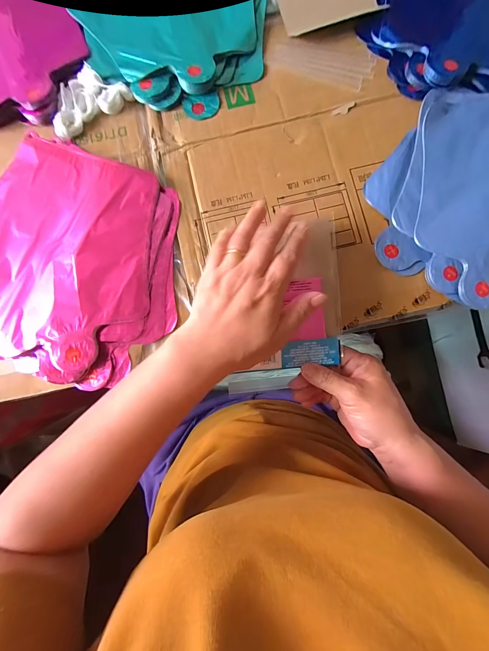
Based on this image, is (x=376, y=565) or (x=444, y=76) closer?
(x=376, y=565)

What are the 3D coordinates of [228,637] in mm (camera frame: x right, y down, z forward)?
(-8, 145, 134)

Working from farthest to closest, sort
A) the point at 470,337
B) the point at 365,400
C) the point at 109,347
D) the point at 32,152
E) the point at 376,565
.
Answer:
the point at 470,337, the point at 32,152, the point at 109,347, the point at 365,400, the point at 376,565

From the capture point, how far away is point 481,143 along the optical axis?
0.310m

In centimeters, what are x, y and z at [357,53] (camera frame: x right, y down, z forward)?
(13.4, -32.5, 34.2)

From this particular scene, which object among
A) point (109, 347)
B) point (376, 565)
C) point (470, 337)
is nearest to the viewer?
point (376, 565)

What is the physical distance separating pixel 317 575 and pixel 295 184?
338 mm

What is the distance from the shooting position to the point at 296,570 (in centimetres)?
16.1

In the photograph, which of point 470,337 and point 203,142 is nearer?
point 203,142

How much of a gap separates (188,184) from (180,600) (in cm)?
35.3

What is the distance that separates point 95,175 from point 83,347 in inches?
7.51

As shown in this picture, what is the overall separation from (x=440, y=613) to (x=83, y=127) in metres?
0.522

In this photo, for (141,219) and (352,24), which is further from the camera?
(352,24)

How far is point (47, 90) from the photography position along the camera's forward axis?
0.340 m

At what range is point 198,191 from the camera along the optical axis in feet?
1.067

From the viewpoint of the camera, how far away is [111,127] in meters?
0.348

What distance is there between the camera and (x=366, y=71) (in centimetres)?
33.5

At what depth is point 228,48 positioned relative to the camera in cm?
34.2

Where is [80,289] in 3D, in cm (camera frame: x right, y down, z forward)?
(-16.9, -3.7, 29.5)

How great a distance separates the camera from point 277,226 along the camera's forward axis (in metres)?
0.255

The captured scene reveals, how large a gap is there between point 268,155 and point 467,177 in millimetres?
213

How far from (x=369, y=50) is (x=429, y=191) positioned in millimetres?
193

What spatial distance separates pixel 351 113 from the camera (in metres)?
0.331
